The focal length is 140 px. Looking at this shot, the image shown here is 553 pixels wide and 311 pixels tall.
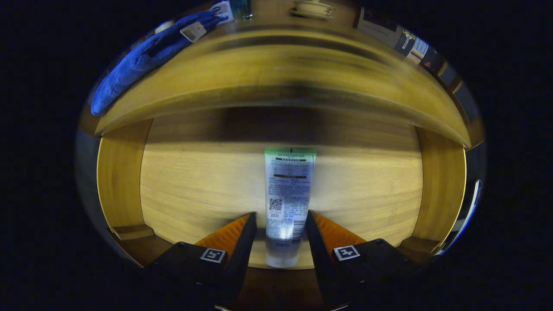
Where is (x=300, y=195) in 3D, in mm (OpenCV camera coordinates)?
(17, 35, 120)

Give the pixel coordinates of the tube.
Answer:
(289, 194)

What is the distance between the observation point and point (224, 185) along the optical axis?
0.468 ft

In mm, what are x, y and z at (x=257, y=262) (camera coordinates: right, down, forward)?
(-32, 164, 149)

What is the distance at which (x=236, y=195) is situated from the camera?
0.143 m

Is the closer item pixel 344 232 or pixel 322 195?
pixel 344 232

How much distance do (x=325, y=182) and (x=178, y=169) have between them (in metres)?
0.172

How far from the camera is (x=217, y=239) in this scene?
0.084m

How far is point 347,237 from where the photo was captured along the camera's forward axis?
0.275ft

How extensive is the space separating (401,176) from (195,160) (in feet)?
0.837

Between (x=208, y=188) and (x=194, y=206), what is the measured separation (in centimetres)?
3.9

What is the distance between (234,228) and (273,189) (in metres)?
0.054

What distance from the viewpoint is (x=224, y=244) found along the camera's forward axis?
79mm

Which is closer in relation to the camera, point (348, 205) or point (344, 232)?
point (344, 232)

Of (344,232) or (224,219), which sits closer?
(344,232)

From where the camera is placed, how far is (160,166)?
5.61 inches

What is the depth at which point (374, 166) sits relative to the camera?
0.437 ft

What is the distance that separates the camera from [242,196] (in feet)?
0.466
